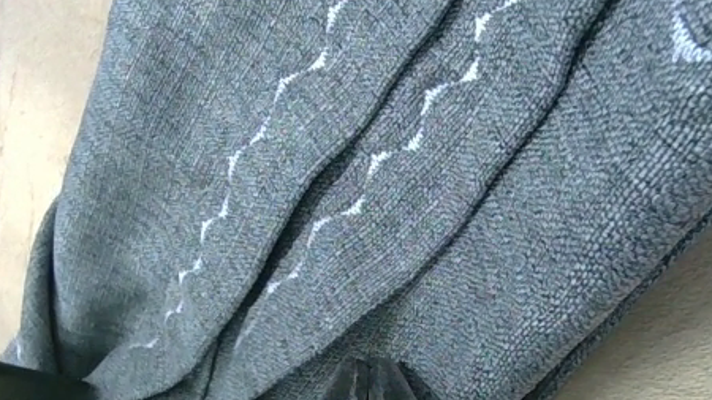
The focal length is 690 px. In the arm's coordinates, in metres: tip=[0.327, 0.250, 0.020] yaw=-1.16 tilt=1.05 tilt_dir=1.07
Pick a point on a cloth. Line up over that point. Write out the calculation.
Cloth: pixel (439, 108)
Where the gripper would land: (396, 364)
Error right in the image ≈ 0.022 m
Error up in the image ≈ 0.053 m
Image right, in the arm's axes = (cos(yaw), sin(yaw)) = (cos(-1.16), sin(-1.16)) = (0.399, -0.917)
Image up, in the arm's axes = (-sin(yaw), cos(yaw)) = (0.917, 0.399)
Move = error right × image right + error up × image up = 0.022 × (0.399, -0.917) + 0.053 × (0.917, 0.399) = (0.057, 0.001) m
New position = tip + move = (0.327, 0.250) + (0.057, 0.001) = (0.384, 0.251) m
Distance to move = √(0.057² + 0.001²) = 0.057 m
Lined up to begin with (within 0.02 m)? 0.057 ≥ 0.02, so no
